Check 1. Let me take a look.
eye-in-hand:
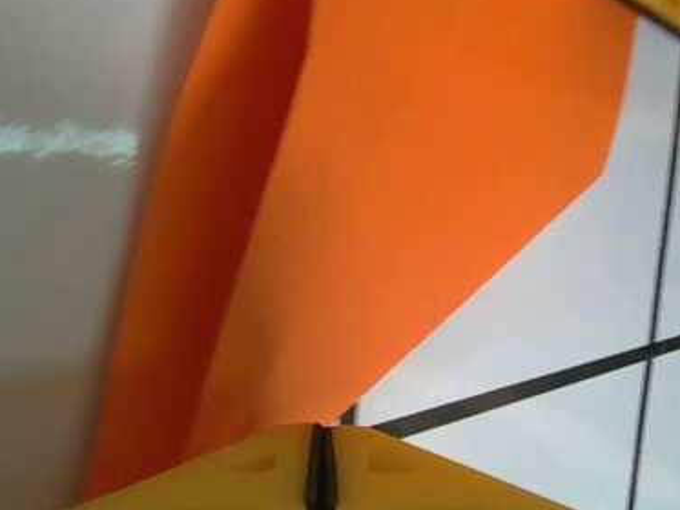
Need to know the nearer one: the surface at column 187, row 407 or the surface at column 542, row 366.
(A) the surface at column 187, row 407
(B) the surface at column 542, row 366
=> A
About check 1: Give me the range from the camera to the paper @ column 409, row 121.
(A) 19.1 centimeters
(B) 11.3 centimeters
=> B
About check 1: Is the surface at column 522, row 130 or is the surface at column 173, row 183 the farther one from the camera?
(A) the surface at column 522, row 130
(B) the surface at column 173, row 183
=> A
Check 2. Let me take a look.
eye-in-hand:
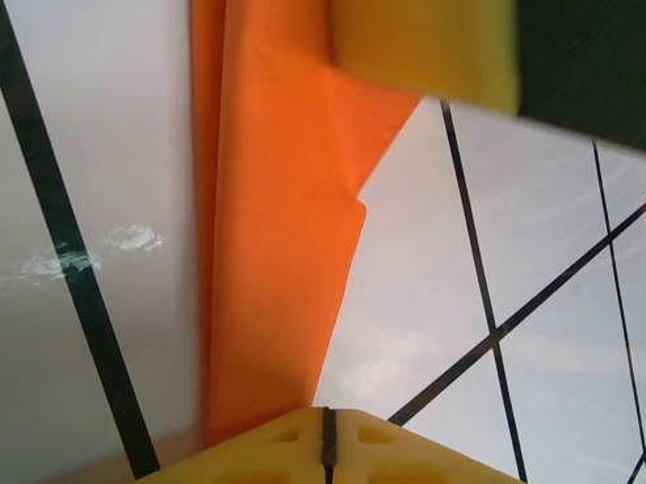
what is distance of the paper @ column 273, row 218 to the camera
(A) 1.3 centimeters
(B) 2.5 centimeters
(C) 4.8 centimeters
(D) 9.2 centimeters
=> D
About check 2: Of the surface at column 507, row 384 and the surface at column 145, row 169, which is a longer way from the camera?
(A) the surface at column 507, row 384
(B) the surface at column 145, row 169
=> A
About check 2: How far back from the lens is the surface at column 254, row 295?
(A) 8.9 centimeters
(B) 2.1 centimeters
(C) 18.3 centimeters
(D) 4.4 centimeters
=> A
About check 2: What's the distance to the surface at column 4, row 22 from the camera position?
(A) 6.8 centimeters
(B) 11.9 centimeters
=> A
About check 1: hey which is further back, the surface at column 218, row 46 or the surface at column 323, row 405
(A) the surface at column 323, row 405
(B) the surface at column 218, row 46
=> A
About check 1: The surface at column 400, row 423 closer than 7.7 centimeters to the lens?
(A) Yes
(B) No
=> B
